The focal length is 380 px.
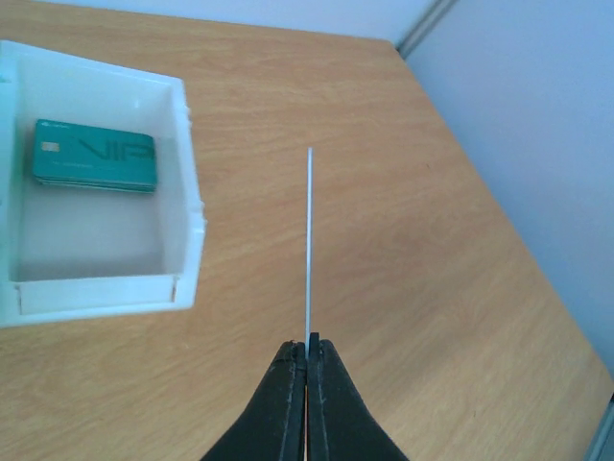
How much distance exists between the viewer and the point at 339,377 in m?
0.07

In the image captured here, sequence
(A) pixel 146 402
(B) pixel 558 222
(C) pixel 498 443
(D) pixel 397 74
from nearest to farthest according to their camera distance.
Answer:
1. (A) pixel 146 402
2. (C) pixel 498 443
3. (B) pixel 558 222
4. (D) pixel 397 74

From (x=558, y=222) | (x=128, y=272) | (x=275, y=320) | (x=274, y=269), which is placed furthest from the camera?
(x=558, y=222)

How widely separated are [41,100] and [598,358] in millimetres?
776

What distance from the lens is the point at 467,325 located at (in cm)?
46.3

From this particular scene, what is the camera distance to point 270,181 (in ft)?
1.35

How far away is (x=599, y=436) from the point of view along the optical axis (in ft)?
1.61

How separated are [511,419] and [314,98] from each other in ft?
1.53

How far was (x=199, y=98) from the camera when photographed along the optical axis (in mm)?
418

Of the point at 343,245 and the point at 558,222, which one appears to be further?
the point at 558,222

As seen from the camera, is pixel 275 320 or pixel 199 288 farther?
pixel 275 320

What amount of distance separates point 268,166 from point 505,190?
466 mm

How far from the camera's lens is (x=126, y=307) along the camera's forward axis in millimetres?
255

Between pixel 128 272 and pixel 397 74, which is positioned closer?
pixel 128 272

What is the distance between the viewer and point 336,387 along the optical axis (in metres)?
0.07

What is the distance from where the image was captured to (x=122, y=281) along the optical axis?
24.9 cm

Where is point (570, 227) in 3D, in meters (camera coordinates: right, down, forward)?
(0.432, -0.001, 0.603)

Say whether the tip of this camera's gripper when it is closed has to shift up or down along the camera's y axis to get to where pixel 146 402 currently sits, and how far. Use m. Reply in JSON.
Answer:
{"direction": "down", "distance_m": 0.090}

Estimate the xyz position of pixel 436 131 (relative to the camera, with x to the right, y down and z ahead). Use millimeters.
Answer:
(229, -167, 649)

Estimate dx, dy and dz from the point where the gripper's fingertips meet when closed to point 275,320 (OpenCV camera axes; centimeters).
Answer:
(-2.6, 5.0, 24.6)

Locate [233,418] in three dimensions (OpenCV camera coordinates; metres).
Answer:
(-0.054, 0.146, 0.287)

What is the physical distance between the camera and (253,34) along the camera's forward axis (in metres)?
0.52

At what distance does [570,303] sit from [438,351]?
0.36 m

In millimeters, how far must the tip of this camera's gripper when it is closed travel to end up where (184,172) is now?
212

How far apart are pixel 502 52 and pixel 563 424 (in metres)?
0.56

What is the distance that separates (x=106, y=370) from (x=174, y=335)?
2.02 inches

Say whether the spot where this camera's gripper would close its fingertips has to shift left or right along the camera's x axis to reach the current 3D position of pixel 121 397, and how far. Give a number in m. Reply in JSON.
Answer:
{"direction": "left", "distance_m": 0.127}
